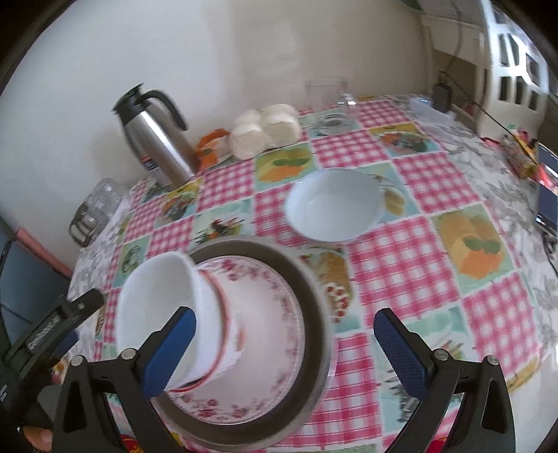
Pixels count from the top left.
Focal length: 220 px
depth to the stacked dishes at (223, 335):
5.7 in
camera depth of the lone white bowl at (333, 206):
10.3 in
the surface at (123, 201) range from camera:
21.6 in
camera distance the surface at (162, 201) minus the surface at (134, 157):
-3.9 in
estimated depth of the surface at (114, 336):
11.6 in
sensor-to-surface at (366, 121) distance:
15.5 in
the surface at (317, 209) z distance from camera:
10.5 in
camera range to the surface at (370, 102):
17.0 in
